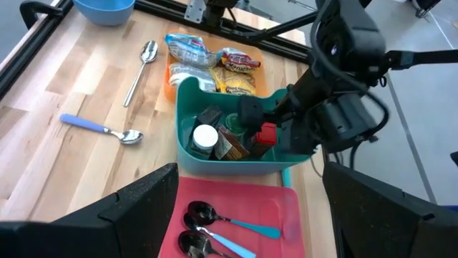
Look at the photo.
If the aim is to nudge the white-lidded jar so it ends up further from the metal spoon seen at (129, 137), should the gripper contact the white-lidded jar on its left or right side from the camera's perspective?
left
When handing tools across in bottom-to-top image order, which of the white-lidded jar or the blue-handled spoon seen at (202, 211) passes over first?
the blue-handled spoon
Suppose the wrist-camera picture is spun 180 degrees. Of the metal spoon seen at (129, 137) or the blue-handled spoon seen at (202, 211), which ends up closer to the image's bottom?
the metal spoon
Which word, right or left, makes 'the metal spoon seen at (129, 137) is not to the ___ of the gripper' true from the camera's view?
right
